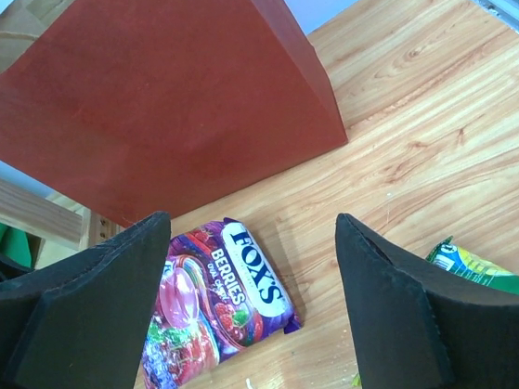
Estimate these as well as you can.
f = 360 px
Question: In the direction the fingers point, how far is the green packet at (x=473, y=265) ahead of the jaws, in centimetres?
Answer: 3

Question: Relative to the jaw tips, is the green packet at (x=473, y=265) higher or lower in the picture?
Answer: lower

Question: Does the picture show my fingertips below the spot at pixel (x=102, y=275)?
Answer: no

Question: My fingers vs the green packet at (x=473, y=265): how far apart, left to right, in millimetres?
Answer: right 155

